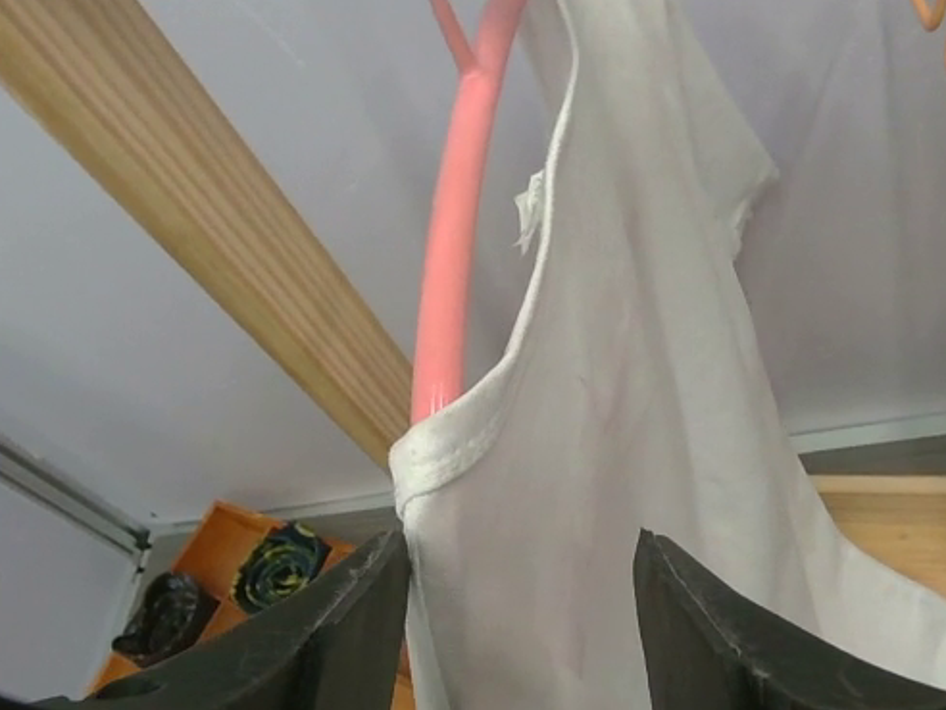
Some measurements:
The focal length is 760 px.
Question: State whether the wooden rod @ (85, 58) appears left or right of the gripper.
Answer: Left

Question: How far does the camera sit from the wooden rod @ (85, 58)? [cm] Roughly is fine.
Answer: 20 cm

